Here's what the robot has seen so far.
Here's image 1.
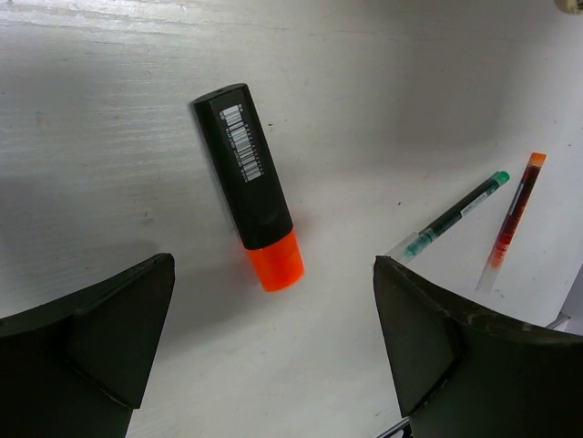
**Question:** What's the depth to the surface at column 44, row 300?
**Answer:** 0.15 m

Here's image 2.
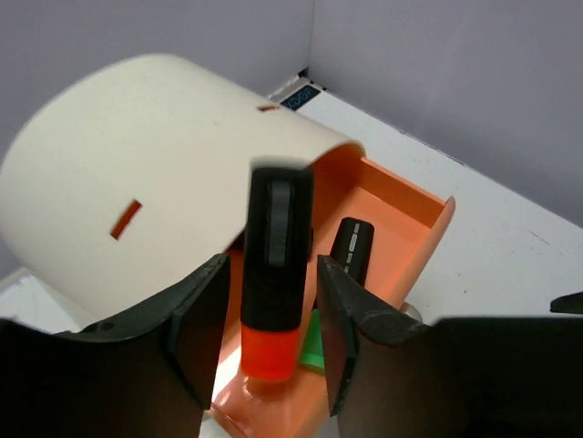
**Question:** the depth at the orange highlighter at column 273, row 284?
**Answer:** 0.15 m

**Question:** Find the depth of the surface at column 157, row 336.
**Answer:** 0.07 m

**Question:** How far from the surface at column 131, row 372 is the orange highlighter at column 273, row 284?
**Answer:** 0.09 m

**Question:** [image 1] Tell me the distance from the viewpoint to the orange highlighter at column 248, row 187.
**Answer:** 0.16 m

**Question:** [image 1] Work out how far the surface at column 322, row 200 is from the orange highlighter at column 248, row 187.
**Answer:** 0.06 m

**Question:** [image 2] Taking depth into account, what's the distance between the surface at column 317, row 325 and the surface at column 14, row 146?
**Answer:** 0.22 m

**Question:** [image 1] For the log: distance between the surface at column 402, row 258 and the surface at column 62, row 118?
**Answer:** 0.22 m

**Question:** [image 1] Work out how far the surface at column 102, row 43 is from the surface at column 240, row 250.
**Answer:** 0.11 m

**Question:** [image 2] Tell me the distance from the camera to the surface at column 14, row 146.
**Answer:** 0.22 m

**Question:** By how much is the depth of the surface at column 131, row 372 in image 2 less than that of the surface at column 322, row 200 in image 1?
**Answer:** 0.14 m

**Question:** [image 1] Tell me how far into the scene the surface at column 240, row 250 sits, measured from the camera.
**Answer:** 0.19 m

